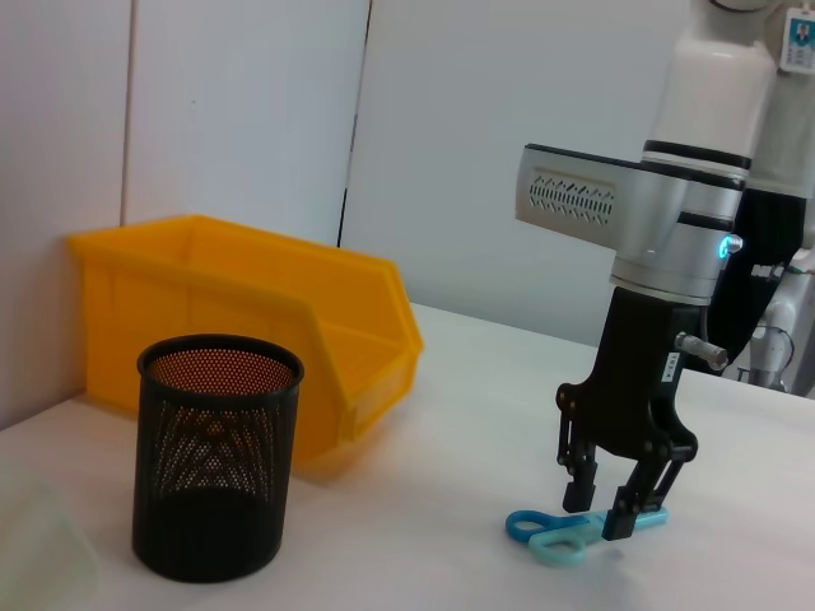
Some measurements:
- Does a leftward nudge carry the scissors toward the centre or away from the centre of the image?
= toward the centre
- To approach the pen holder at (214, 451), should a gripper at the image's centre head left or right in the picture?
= left
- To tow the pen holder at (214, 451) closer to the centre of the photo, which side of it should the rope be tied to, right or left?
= right
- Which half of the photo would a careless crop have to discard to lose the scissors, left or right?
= right
